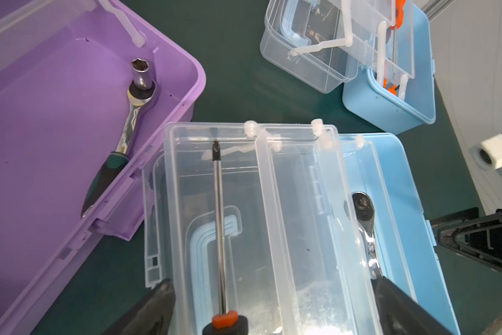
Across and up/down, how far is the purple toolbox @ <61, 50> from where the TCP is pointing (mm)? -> 222mm left and 104mm up
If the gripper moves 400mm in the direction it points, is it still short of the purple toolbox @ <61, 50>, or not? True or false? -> false
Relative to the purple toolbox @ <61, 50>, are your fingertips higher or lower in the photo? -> lower
